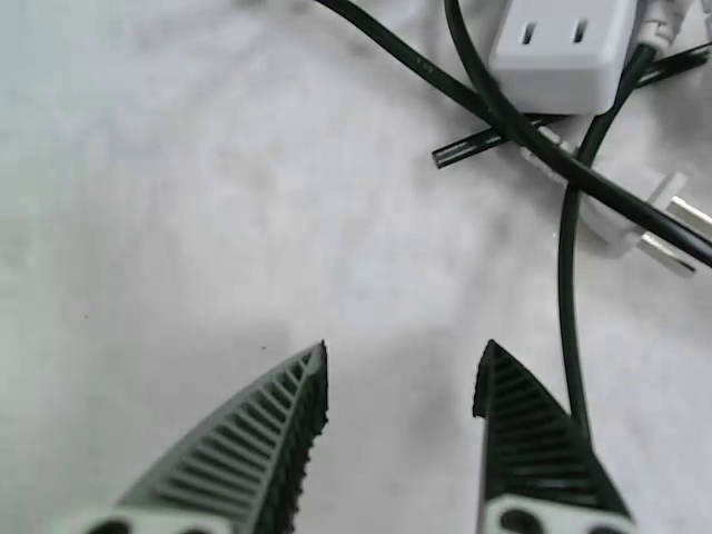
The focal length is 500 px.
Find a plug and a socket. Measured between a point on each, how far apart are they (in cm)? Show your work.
Plug: at (607, 225), depth ≈ 12.2 cm
Socket: at (556, 50), depth ≈ 12.0 cm
Difference in the image plane ≈ 4.3 cm
Depth difference = 12.2 − 12.0 = 0.2 cm
Distance = √(difference in the image plane² + depth difference²) = √(4.3² + 0.2²) = 4.3 cm
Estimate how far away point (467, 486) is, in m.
0.12
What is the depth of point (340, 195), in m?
0.14
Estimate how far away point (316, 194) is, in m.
0.14
